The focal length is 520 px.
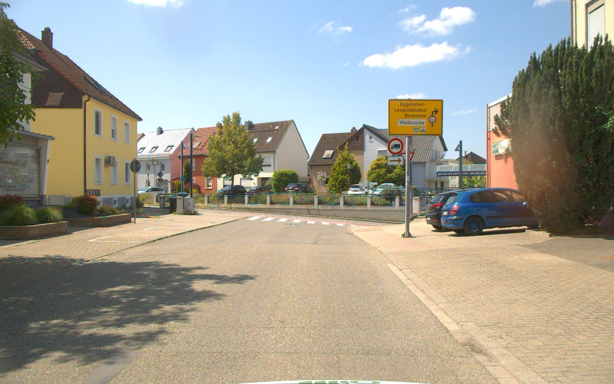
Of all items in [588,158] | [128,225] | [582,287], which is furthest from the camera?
[128,225]

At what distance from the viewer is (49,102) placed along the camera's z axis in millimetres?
31838

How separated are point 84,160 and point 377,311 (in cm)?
2986

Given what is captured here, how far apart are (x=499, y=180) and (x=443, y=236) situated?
932 cm

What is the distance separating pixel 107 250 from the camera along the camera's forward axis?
14.4 metres

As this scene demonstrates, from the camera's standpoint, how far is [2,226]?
16.2 m

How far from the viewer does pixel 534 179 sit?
14755 millimetres

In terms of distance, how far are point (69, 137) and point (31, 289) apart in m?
26.2

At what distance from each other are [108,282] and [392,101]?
1245cm

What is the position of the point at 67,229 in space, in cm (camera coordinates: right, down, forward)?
(-918, 146, 1944)

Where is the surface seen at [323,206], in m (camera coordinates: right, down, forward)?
(1.08, 1.58, 47.81)

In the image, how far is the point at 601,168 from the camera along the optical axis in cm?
1395

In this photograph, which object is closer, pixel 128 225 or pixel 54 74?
pixel 128 225

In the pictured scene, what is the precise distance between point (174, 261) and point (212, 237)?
7951 millimetres

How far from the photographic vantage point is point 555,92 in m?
14.2

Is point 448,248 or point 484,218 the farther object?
point 484,218

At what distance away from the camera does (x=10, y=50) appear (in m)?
10.1

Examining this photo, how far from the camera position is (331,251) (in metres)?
13.4

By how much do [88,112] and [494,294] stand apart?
1228 inches

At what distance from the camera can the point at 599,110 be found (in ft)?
44.3

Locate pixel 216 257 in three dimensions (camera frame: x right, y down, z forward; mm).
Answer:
(-2230, 1523, 12017)

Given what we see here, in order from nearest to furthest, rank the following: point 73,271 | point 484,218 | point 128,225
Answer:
point 73,271 → point 484,218 → point 128,225
